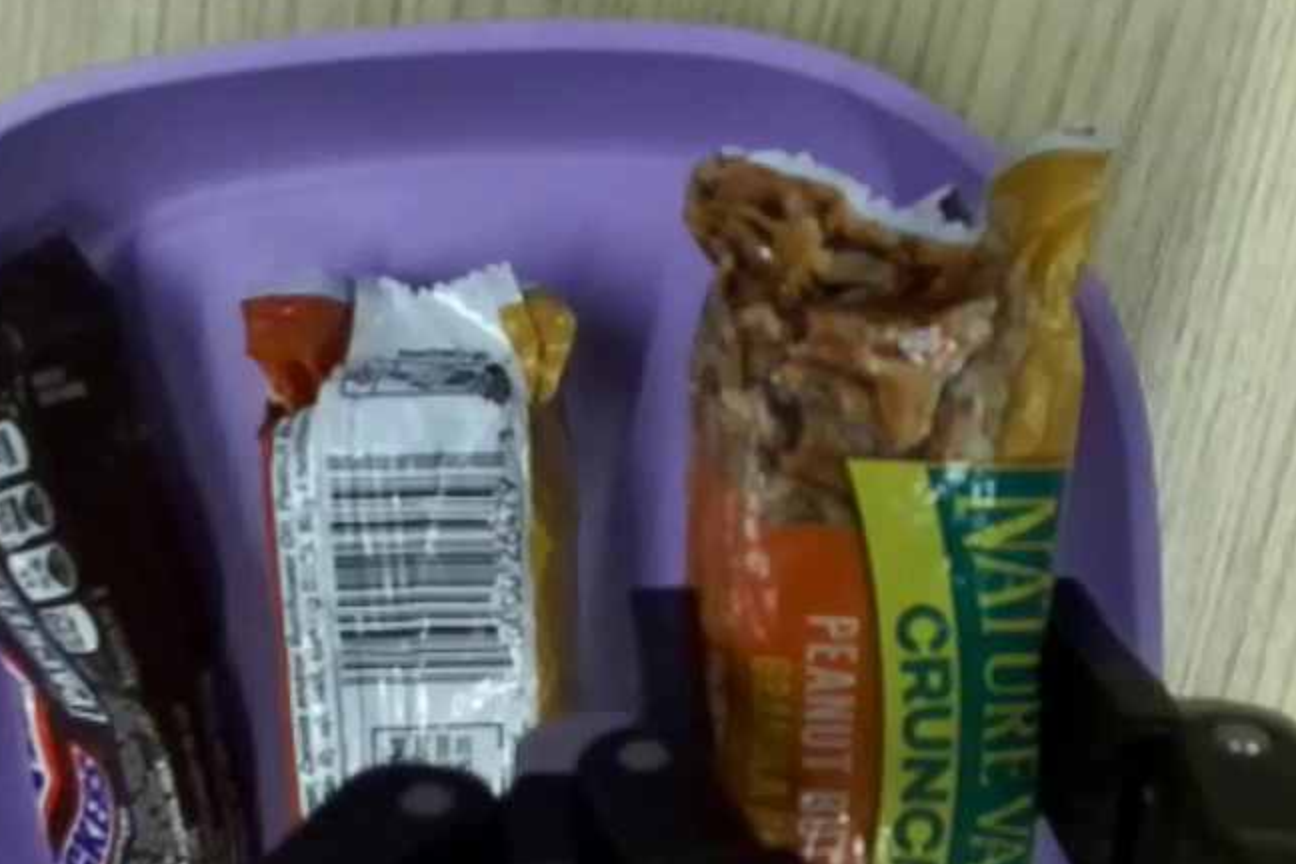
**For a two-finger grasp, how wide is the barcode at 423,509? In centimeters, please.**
2.5 cm or so.

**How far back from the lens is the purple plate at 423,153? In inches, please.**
The depth is 8.1 in.

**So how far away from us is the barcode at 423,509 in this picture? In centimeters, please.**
Roughly 19.1 cm.

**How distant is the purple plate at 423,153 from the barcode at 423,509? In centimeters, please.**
Just about 5.3 cm.

